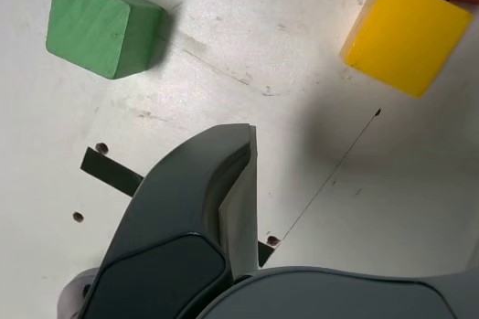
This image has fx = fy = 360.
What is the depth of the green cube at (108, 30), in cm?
18.7
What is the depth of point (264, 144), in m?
0.227
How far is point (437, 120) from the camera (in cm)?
20.3
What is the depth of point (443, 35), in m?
0.153
